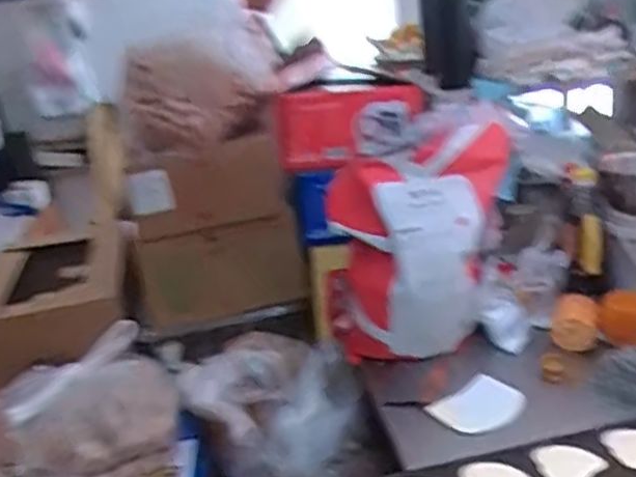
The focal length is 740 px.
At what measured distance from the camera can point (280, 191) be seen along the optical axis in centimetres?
129.2

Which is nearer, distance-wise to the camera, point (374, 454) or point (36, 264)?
point (374, 454)

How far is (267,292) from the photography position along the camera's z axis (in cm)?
128.7

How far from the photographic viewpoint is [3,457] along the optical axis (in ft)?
3.556

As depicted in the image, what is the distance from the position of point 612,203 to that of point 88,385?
2.929ft

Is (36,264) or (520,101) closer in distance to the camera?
(36,264)

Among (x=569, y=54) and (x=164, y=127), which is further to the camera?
(x=569, y=54)

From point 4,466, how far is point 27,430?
6.4cm

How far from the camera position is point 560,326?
3.737 feet

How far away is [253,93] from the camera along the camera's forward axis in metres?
1.240

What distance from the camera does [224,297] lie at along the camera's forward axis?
1.272 metres

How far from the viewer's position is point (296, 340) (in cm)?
129.0

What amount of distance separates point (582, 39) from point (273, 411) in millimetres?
809

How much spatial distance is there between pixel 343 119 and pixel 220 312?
16.09 inches

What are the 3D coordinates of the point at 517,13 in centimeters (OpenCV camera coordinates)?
(35.9, -40.5, 133.4)

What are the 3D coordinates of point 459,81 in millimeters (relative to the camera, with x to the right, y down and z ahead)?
(256, -285, 1343)

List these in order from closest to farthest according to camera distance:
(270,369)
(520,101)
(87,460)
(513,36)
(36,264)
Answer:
(87,460) < (270,369) < (513,36) < (36,264) < (520,101)

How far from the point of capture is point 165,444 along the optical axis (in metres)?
1.105

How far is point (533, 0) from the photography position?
1.328m

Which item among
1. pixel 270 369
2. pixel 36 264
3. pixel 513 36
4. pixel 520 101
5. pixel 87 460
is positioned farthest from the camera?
pixel 520 101

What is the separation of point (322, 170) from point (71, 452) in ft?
1.977

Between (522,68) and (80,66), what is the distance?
1.256 metres

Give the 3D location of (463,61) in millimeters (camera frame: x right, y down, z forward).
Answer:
(263, -320, 1339)
